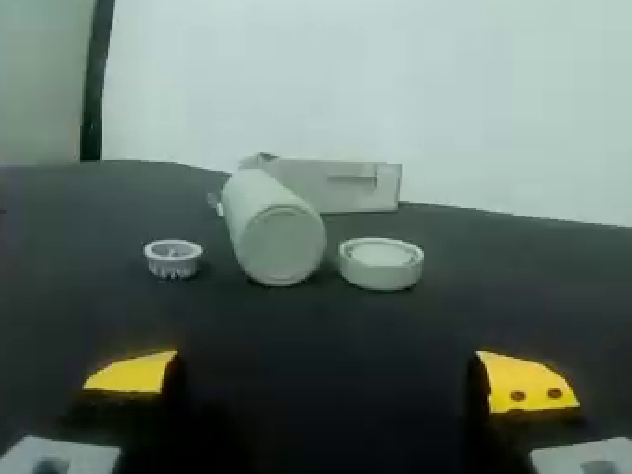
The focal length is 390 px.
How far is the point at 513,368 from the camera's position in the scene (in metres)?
0.09

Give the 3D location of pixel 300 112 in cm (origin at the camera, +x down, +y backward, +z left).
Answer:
(-22.5, -68.7, 3.0)

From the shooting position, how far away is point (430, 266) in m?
0.32

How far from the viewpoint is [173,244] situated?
277 millimetres

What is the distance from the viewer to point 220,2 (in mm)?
713

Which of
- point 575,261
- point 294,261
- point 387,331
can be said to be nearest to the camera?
point 387,331

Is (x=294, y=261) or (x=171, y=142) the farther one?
(x=171, y=142)

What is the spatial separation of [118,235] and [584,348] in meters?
0.36

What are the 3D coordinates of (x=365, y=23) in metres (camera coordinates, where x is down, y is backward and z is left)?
(-0.361, -0.593, -0.083)

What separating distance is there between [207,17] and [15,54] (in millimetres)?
537

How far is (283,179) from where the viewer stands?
1.455ft

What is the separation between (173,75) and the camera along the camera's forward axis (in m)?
0.81

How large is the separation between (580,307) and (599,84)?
1.394 ft

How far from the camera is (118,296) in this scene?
21.5 centimetres

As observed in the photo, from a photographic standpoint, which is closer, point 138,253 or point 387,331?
point 387,331

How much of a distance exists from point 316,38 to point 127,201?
1.427 feet

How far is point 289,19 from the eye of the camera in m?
0.65
